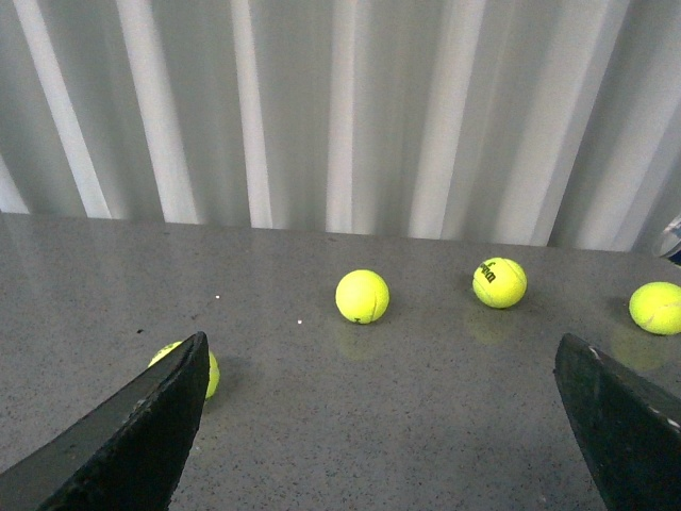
If we only count the gripper's forward direction, how far is the printed tennis ball near 363,295 from the fingertips?
(a) 7 in
(b) 14 in

b

